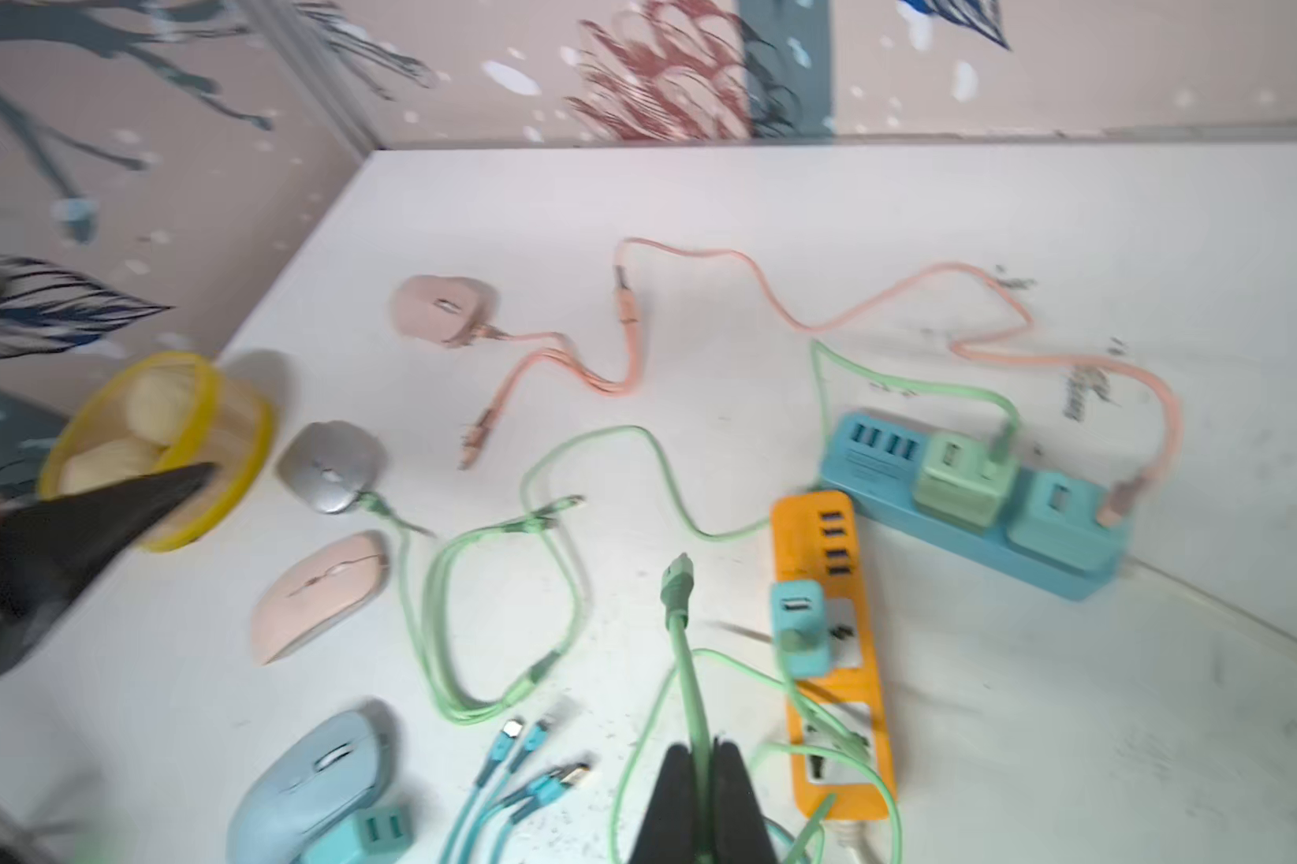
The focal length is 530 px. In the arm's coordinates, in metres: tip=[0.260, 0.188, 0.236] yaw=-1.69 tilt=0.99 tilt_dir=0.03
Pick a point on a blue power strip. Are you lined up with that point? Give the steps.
Blue power strip: pixel (871, 471)
Going straight down, the gripper lands at: (705, 770)
Gap right in the image ~ 0.058 m
Gap up in the image ~ 0.153 m
Image right, in the arm's axes = (cos(yaw), sin(yaw)) = (cos(-1.69), sin(-1.69)) = (-0.119, -0.993)
Image up, in the arm's axes = (-sin(yaw), cos(yaw)) = (0.993, -0.119)
Move = gap right * image right + gap up * image up = 0.058 * (-0.119, -0.993) + 0.153 * (0.993, -0.119) = (0.145, -0.076) m
Goal = tip + move = (0.260, 0.188) + (0.145, -0.076) = (0.405, 0.112) m
Distance to move = sqrt(0.145**2 + (-0.076)**2) = 0.164 m
Lined up (within 0.02 m)? 0.164 >= 0.02, so no
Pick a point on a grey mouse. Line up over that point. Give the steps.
Grey mouse: pixel (324, 780)
Going straight down, the gripper lands at: (705, 770)
Gap right in the image ~ -0.285 m
Gap up in the image ~ 0.000 m
Image right, in the arm's axes = (cos(yaw), sin(yaw)) = (cos(-1.69), sin(-1.69)) = (-0.119, -0.993)
Image up, in the arm's axes = (-sin(yaw), cos(yaw)) = (0.993, -0.119)
Move = gap right * image right + gap up * image up = -0.285 * (-0.119, -0.993) + 0.000 * (0.993, -0.119) = (0.034, 0.283) m
Goal = tip + move = (0.260, 0.188) + (0.034, 0.283) = (0.294, 0.471) m
Distance to move = sqrt(0.034**2 + 0.283**2) = 0.285 m
Lined up to begin with (within 0.02 m)? 0.285 >= 0.02, so no
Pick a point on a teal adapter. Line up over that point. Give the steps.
Teal adapter: pixel (361, 845)
Going straight down, the gripper lands at: (705, 770)
Gap right in the image ~ -0.237 m
Gap up in the image ~ -0.029 m
Image right, in the arm's axes = (cos(yaw), sin(yaw)) = (cos(-1.69), sin(-1.69)) = (-0.119, -0.993)
Image up, in the arm's axes = (-sin(yaw), cos(yaw)) = (0.993, -0.119)
Move = gap right * image right + gap up * image up = -0.237 * (-0.119, -0.993) + (-0.029) * (0.993, -0.119) = (-0.001, 0.239) m
Goal = tip + move = (0.260, 0.188) + (-0.001, 0.239) = (0.259, 0.427) m
Distance to move = sqrt((-0.001)**2 + 0.239**2) = 0.239 m
Lined up to begin with (within 0.02 m)? 0.239 >= 0.02, so no
